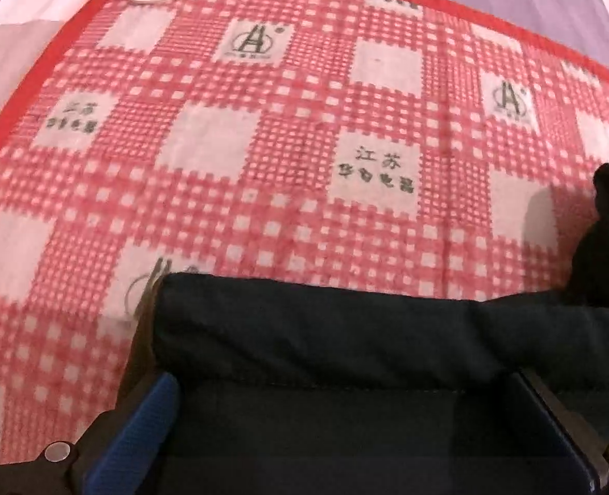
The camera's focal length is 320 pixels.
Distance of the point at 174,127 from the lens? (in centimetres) 12.1 centimetres.
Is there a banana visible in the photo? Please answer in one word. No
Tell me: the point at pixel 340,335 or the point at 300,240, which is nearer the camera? The point at pixel 340,335.
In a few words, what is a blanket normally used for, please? Keeping someone warm
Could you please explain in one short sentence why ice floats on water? Ice floats because it is less dense than liquid water.
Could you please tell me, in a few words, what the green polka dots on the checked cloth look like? No polka dots; it has dark printed logos and characters.
